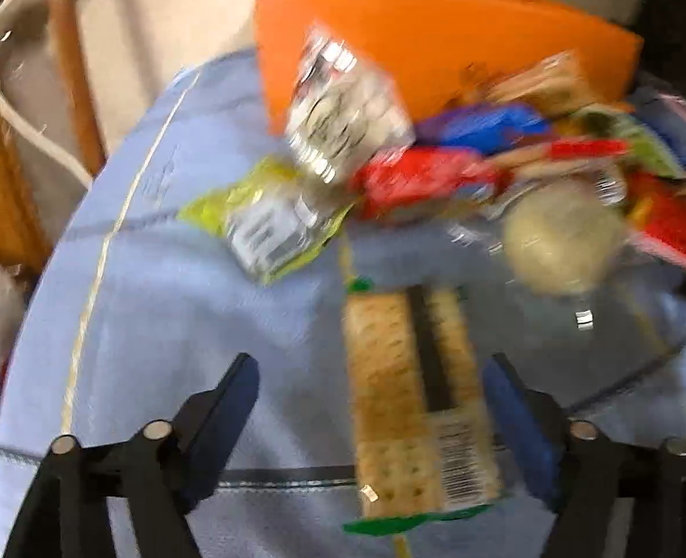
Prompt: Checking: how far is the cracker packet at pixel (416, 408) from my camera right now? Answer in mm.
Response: About 115 millimeters.

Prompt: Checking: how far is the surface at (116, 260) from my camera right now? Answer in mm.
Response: About 194 millimeters.

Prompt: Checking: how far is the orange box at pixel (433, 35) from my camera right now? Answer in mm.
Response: About 201 millimeters.

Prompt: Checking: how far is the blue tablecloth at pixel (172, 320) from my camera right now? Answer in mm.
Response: About 165 millimeters.

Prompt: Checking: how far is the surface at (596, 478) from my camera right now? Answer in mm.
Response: About 51 millimeters.

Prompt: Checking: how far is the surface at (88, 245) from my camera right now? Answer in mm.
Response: About 205 millimeters.

